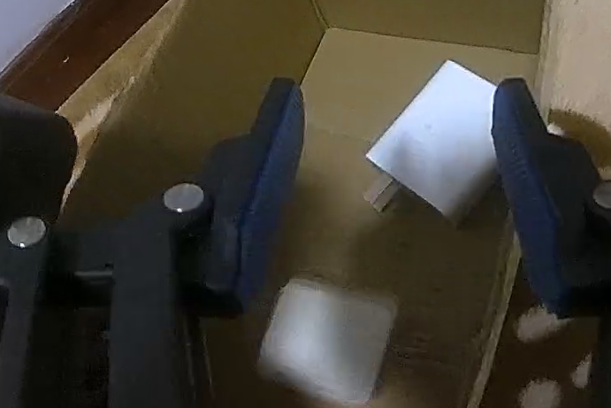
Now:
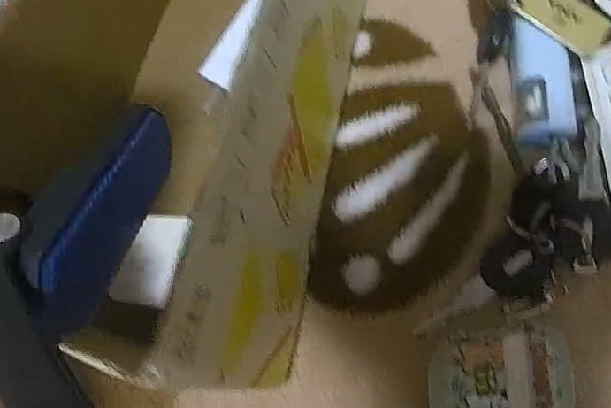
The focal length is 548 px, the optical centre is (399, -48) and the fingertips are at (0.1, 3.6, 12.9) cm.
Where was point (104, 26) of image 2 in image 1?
[239, 90]
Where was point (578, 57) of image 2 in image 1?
out of view
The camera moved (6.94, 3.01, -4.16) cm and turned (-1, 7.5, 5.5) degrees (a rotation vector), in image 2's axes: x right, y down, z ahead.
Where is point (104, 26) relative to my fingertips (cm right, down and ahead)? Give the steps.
Same point in image 1: (239, 90)
Lens distortion: large, but it mostly cancels out here
Corrected for the turn = (239, 90) rotated by (1, -7.5, -5.5) degrees = (173, 105)
Shift in y = 105 - 26 = 79 px
Pixels from centre = 105 - (-48) = 153 px
Depth = (focal length · move down - pixels from centre · move ahead) / shift = (548 · 3.01 - 153 · (-4.16)) / 79 = (1649.48 - (-636.48)) / 79 = 2285.96 / 79 = 28.9 cm
Right of the camera ≈ -17.5 cm
Down from the camera ≈ 4.4 cm
From the fingertips = (right, down, depth) - fingertips = (-17.5, 4.4, 28.9) - (0.1, 3.6, 12.9) = (-17.6, 0.8, 16.0) cm
If I closed now, would that point be between the fingertips? no
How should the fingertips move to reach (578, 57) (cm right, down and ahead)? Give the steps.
Same point in image 1: out of view, so can't triangulate
Estimated depth ≈ 25.4 cm
Right of the camera ≈ 8.8 cm
Down from the camera ≈ 5.1 cm
From the fingertips = (right, down, depth) - fingertips = (8.8, 5.1, 25.4) - (0.1, 3.6, 12.9) = (8.7, 1.5, 12.5) cm
If I closed now, would that point be between the fingertips? no
